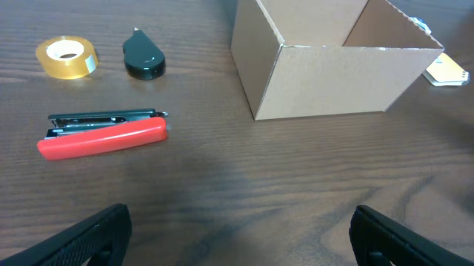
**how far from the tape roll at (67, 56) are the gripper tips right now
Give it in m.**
0.286 metres away.

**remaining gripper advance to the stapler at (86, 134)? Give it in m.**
Still 0.114 metres.

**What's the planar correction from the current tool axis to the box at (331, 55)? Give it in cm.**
It's 8.3 centimetres right and 4.1 centimetres up.

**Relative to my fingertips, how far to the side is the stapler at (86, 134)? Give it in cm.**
Around 13.1 centimetres left.

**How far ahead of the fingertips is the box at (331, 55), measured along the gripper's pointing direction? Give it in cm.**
Roughly 15.1 centimetres.

